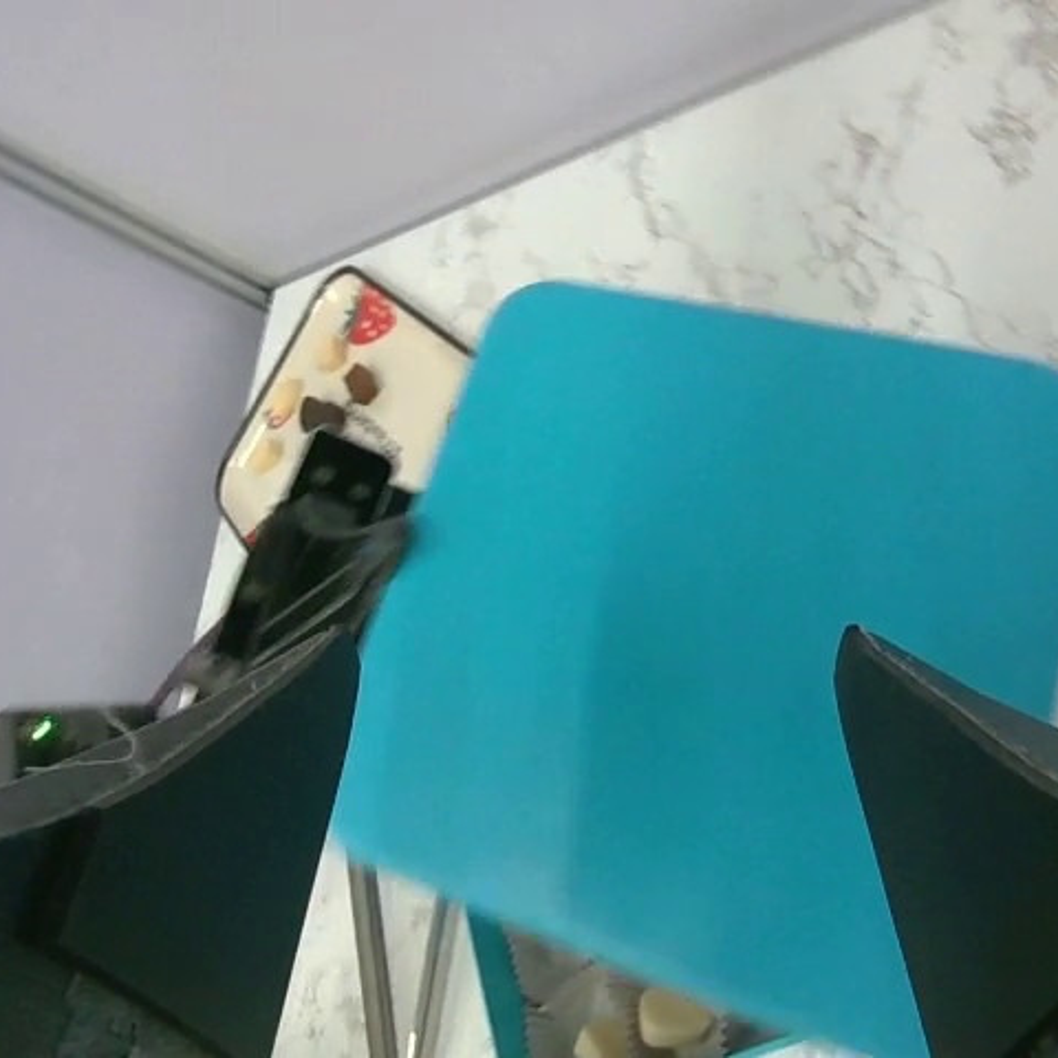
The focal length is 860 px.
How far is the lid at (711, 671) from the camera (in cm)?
22.3
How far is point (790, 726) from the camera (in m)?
0.210
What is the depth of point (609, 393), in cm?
25.0
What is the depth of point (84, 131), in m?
0.719
